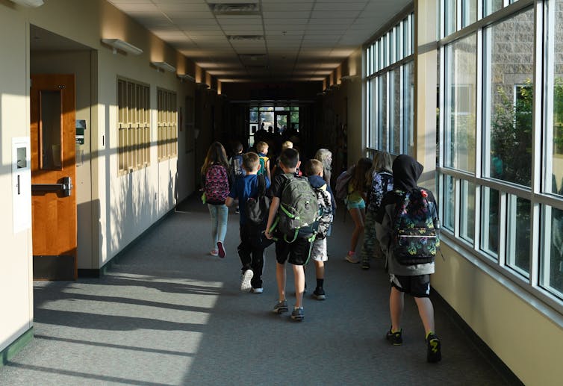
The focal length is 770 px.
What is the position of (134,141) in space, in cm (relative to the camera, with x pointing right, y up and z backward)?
(-203, 71, -1056)

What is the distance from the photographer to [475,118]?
6203mm

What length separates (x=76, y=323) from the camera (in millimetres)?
6320

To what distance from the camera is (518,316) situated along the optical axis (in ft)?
15.0

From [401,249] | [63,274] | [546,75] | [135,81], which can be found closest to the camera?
[546,75]

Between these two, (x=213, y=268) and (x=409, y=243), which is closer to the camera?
(x=409, y=243)

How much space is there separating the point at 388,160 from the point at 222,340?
3029mm

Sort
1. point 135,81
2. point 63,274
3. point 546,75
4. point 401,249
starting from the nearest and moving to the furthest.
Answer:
point 546,75, point 401,249, point 63,274, point 135,81

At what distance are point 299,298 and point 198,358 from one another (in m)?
1.30

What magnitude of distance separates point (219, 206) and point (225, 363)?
439cm

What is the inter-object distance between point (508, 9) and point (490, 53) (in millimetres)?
778

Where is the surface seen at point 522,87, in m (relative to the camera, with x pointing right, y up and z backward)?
(1.55, 0.68, -4.93)

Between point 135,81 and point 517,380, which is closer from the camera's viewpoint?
point 517,380

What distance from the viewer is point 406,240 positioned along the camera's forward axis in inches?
205

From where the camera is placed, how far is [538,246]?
4.51 metres

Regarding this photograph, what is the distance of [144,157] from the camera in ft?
37.8

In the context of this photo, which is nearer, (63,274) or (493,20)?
(493,20)

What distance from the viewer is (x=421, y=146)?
786 cm

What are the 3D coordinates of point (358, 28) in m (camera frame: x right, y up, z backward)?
(1.18, 2.54, -11.86)

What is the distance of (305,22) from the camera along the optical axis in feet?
36.4

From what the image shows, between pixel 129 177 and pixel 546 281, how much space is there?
6.81m

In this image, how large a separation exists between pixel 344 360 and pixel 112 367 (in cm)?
158

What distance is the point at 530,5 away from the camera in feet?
15.6
